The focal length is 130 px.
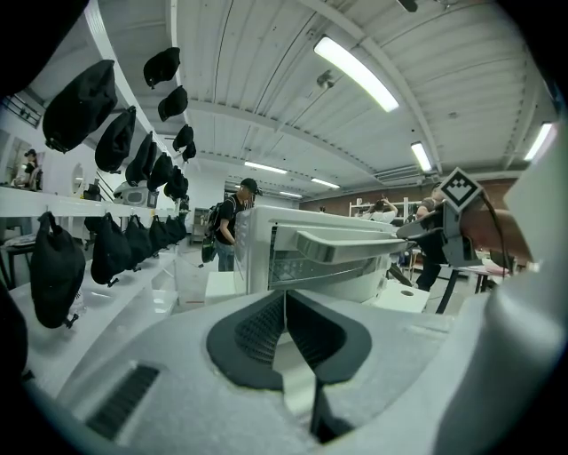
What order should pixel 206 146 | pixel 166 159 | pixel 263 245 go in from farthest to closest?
pixel 206 146
pixel 166 159
pixel 263 245

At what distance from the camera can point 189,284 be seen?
1.64 meters

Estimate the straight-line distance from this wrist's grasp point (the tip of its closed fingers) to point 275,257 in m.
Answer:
0.09

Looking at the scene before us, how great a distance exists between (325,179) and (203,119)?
4.26 metres

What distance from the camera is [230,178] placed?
4.43 meters

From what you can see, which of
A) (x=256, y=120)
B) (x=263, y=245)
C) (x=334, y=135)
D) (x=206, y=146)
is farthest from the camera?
(x=206, y=146)

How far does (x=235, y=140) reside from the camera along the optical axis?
287.3cm

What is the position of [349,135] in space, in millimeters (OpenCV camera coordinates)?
(1360, -1858, 2336)

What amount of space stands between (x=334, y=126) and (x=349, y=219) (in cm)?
279.5

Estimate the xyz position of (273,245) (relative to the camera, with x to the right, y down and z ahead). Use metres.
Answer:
(-0.015, 0.030, 0.191)

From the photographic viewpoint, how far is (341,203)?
5.04 meters

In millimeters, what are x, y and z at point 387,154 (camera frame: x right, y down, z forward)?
(2579, -1757, 2630)

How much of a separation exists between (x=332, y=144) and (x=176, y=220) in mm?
3283

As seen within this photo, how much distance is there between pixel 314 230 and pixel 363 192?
531.4cm

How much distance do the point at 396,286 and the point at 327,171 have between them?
439.4 centimetres

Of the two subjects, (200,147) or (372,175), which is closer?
(200,147)

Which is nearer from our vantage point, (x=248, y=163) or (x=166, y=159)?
(x=166, y=159)

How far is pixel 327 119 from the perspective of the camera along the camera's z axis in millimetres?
1998

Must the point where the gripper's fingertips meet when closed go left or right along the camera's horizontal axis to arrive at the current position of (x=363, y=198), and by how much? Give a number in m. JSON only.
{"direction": "right", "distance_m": 2.908}

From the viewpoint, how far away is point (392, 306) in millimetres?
334

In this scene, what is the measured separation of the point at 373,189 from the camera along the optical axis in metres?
4.20

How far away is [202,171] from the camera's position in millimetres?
3920

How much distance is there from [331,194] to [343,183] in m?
0.64

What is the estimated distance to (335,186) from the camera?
4.64 metres

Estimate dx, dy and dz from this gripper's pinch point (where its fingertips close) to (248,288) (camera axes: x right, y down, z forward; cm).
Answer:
(-5.9, 3.9, 7.1)

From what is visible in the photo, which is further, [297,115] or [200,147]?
[200,147]

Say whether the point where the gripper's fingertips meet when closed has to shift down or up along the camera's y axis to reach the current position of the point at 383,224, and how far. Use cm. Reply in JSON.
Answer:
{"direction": "up", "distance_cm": 5.4}
